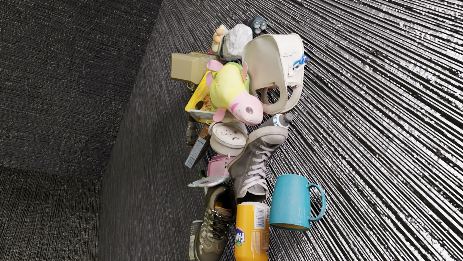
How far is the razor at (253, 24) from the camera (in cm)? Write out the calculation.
Edge pixels: (244, 18), (260, 32)
Real span across the view ≈ 6.7 cm
Apparent span = √((260 - 244)² + (32 - 18)²) = 21 px
Focal length ≈ 330 px
Distance = focal length × real span / apparent span = 330 × 6.7 / 21 = 105.3 cm
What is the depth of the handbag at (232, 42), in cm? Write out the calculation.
Edge pixels: (212, 37), (252, 37)
Real span across the view ≈ 13.1 cm
Apparent span = 252 - 212 = 40 px
Distance = focal length × real span / apparent span = 330 × 13.1 / 40 = 108.1 cm
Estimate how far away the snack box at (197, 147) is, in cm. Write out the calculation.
Edge pixels: (208, 126), (186, 166)
Real span across the view ≈ 15.8 cm
Apparent span = √((208 - 186)² + (166 - 126)²) = 46 px
Distance = focal length × real span / apparent span = 330 × 15.8 / 46 = 113.3 cm
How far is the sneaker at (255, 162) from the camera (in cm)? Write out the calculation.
Edge pixels: (266, 126), (239, 203)
Real span across the view ≈ 20.0 cm
Apparent span = √((266 - 239)² + (203 - 126)²) = 82 px
Distance = focal length × real span / apparent span = 330 × 20.0 / 82 = 80.5 cm
